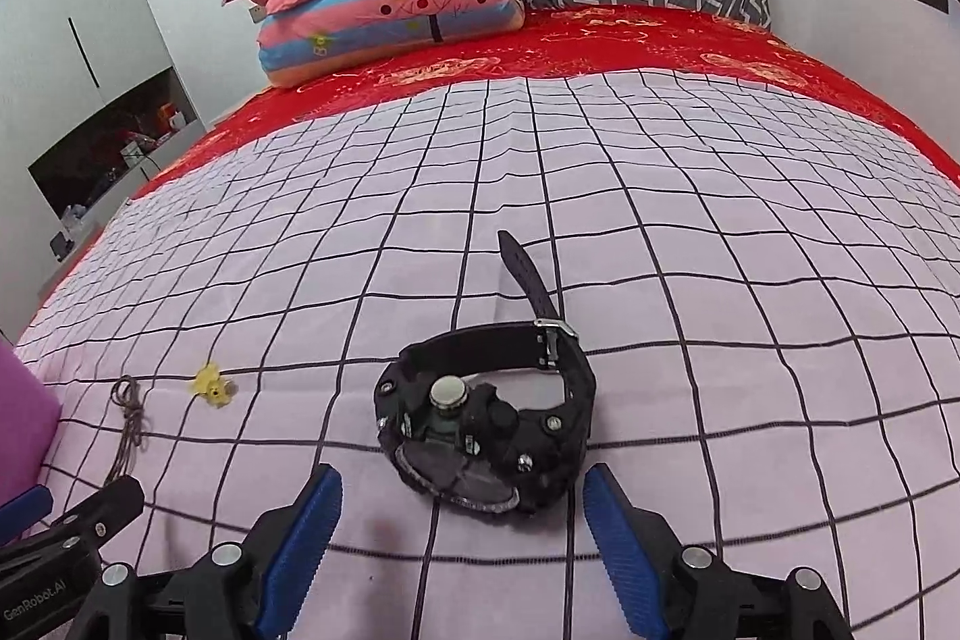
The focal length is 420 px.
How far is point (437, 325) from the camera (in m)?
0.18
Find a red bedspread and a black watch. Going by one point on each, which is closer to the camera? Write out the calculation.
Red bedspread: at (601, 37), depth ≈ 61.7 cm
Black watch: at (458, 443), depth ≈ 9.9 cm
Depths: 9.9 < 61.7
Answer: black watch
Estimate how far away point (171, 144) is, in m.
1.49
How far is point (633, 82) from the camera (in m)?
0.36
